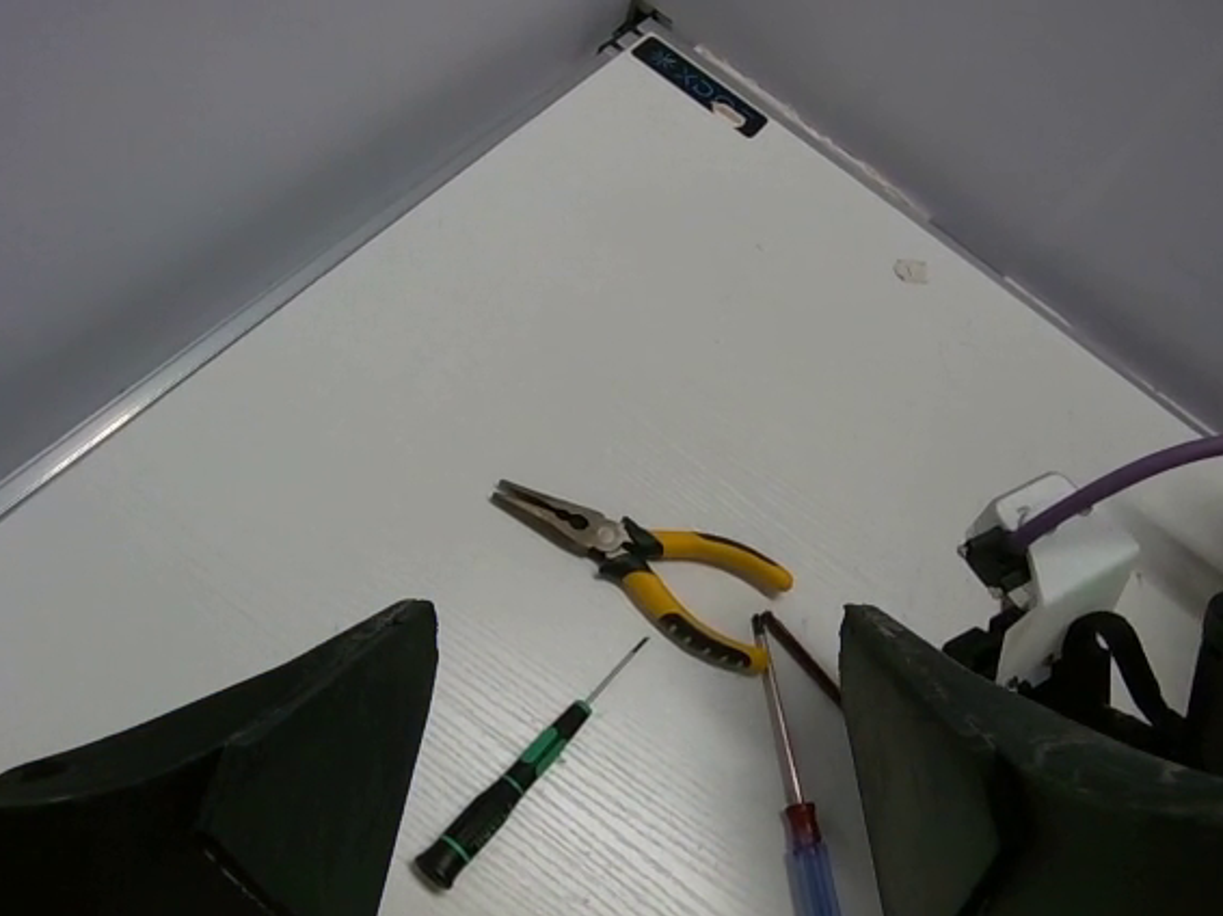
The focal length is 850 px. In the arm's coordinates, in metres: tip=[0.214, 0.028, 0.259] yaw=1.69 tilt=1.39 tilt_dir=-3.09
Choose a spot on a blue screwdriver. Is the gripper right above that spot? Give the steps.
Blue screwdriver: at (807, 858)
Where the gripper would land: (445, 827)
Offset right in the image: about 0.167 m
Offset up in the image: about -0.004 m
Image right, in the arm's axes = (cos(yaw), sin(yaw)) = (cos(1.69), sin(1.69)) = (-0.119, 0.993)
Image up, in the arm's axes = (-sin(yaw), cos(yaw)) = (-0.993, -0.119)
Move = offset right * image right + offset up * image up = 0.167 * (-0.119, 0.993) + (-0.004) * (-0.993, -0.119) = (-0.016, 0.166) m
New position = tip + move = (0.214, 0.028) + (-0.016, 0.166) = (0.198, 0.194) m
Length of the move = sqrt((-0.016)^2 + 0.166^2) = 0.167 m
Lined up (within 0.02 m)? 0.167 >= 0.02, so no
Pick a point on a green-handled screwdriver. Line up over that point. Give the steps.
Green-handled screwdriver: at (472, 830)
Where the gripper would land: (445, 827)
Offset right in the image: about 0.011 m
Offset up in the image: about 0.000 m
Image right, in the arm's axes = (cos(yaw), sin(yaw)) = (cos(1.69), sin(1.69)) = (-0.119, 0.993)
Image up, in the arm's axes = (-sin(yaw), cos(yaw)) = (-0.993, -0.119)
Move = offset right * image right + offset up * image up = 0.011 * (-0.119, 0.993) + 0.000 * (-0.993, -0.119) = (-0.001, 0.011) m
New position = tip + move = (0.214, 0.028) + (-0.001, 0.011) = (0.213, 0.039) m
Length of the move = sqrt((-0.001)^2 + 0.011^2) = 0.011 m
Lined up before moving (within 0.02 m)? 0.011 < 0.02, so yes
